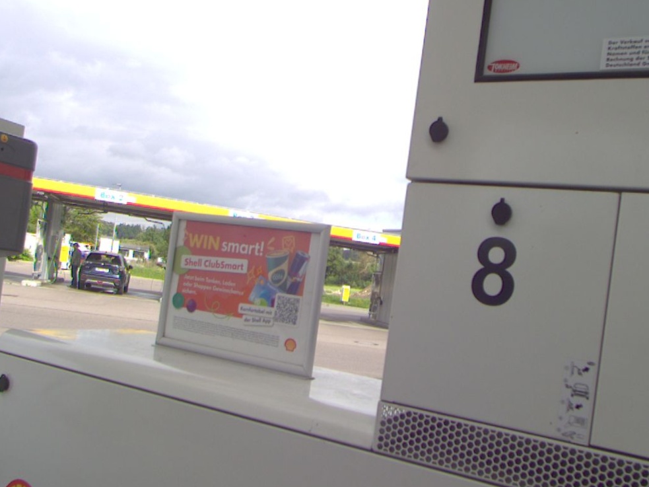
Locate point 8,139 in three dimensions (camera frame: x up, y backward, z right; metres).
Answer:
(0.34, -2.25, -1.08)

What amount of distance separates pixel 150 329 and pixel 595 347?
64.4 ft

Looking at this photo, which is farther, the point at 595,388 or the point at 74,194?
the point at 74,194

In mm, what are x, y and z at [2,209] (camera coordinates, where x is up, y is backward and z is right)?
(98, -2013, -988)

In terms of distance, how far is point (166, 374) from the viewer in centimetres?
889

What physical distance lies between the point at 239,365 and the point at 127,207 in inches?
699

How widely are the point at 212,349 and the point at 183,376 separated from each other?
5.16 meters

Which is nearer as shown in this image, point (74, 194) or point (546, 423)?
point (546, 423)

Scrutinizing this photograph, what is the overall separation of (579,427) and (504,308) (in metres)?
15.9

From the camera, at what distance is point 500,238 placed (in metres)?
26.1

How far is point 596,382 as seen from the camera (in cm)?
1792

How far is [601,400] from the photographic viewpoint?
14676 mm

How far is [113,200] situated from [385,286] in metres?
12.4

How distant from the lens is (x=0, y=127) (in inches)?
87.5

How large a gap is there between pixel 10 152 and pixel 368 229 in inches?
1000

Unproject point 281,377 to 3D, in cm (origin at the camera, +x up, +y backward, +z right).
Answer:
(-227, -1132, -75)

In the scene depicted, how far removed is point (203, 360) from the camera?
39.7 feet

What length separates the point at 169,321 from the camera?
1783cm

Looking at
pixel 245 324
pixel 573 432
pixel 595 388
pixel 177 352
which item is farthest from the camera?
pixel 245 324

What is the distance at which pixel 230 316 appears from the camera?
2271 cm

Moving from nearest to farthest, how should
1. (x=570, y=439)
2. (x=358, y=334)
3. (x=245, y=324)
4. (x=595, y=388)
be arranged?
(x=570, y=439) < (x=595, y=388) < (x=245, y=324) < (x=358, y=334)

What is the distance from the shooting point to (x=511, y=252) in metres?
25.5

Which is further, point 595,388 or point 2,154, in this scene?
point 595,388
